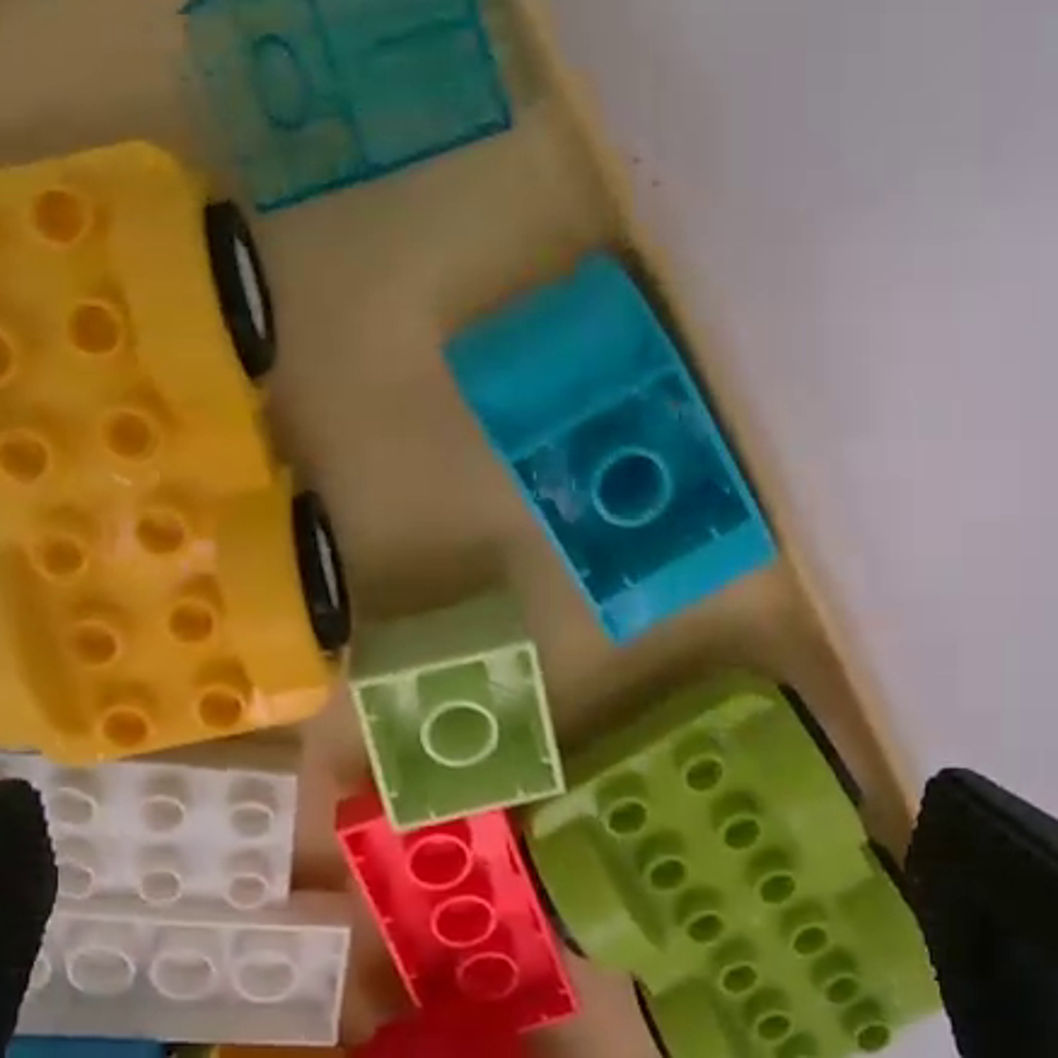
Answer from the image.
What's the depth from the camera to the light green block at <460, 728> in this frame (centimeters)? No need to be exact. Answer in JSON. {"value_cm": 17}
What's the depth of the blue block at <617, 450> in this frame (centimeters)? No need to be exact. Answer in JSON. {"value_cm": 15}
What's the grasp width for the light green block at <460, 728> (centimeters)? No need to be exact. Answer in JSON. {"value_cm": 3}
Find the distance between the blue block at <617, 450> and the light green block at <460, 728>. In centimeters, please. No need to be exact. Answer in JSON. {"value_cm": 6}
